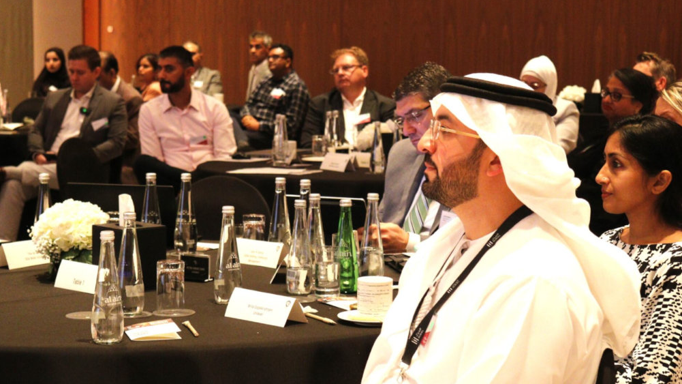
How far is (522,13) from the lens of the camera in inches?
376

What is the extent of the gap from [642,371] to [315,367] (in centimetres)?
78

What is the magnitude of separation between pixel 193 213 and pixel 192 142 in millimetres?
2982

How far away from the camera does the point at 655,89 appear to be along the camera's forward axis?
227 inches

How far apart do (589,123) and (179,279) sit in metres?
6.26

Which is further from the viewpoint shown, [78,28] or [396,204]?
[78,28]

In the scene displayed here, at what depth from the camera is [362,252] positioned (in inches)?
109

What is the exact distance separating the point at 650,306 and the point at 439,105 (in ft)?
2.81

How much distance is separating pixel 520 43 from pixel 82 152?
5.31m

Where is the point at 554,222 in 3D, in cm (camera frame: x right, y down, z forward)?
(39, 6, 170)

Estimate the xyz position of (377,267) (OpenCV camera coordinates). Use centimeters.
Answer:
(11, 22, 279)

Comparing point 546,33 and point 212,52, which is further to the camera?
point 212,52

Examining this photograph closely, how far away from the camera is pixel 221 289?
2616 millimetres

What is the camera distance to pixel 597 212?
5.24 m

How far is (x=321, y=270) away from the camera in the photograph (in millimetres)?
2711

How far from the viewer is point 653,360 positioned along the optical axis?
7.21 feet

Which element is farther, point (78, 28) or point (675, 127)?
point (78, 28)

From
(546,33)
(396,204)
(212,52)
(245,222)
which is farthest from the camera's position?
(212,52)

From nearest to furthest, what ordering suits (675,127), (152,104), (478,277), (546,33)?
(478,277) < (675,127) < (152,104) < (546,33)

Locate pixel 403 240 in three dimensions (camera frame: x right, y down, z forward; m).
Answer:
(0.22, 0.17, 3.25)

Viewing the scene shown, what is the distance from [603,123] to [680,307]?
16.3 ft

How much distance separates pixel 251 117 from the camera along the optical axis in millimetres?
8594

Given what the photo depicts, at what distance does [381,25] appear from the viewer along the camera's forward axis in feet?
34.8
